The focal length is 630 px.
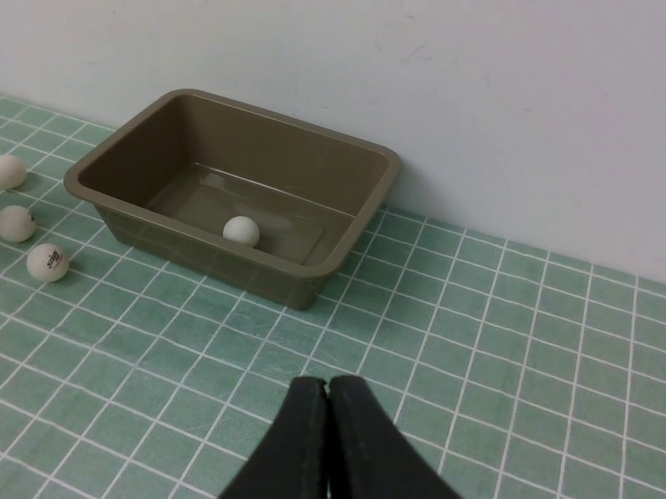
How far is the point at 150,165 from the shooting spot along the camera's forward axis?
74.7 centimetres

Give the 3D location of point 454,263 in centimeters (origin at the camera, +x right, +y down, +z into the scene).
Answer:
(13.7, 1.5, 71.5)

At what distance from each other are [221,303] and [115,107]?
0.364 meters

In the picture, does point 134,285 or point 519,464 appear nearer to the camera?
point 519,464

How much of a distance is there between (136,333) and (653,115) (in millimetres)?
532

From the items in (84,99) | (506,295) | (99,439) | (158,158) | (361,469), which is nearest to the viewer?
(361,469)

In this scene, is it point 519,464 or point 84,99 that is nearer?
point 519,464

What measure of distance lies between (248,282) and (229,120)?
22.3cm

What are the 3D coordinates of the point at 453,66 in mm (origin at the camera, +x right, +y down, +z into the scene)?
(119, -182, 637)

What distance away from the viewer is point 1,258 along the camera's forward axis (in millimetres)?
675

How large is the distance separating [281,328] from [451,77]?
306 millimetres

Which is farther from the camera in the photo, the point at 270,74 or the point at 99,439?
the point at 270,74

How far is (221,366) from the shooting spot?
0.594 meters

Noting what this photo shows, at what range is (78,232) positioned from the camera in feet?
2.337

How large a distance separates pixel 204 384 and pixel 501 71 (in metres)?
0.413

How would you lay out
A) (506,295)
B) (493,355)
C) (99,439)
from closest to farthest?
(99,439)
(493,355)
(506,295)

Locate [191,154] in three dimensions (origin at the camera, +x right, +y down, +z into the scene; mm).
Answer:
(-183, -123, 811)

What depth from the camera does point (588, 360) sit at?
628mm

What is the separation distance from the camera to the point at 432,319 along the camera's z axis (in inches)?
25.67

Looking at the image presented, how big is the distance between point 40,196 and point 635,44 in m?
0.655

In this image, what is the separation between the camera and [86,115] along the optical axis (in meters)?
0.877

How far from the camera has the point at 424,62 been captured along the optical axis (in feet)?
2.118

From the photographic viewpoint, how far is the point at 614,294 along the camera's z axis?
0.696 metres
